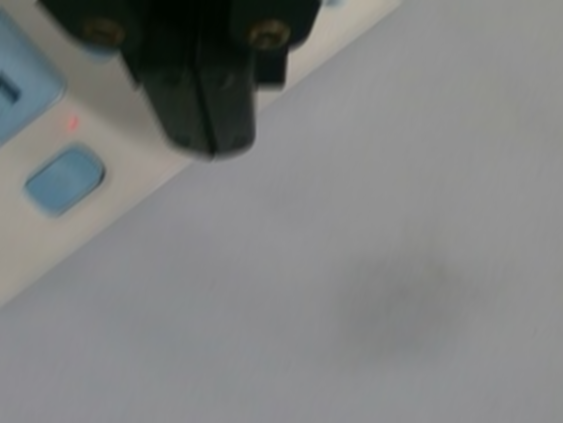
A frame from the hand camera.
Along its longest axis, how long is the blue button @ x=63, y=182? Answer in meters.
~0.018m
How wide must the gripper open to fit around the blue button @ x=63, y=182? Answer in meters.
~0.011m
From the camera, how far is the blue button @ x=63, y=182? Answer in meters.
~0.119m
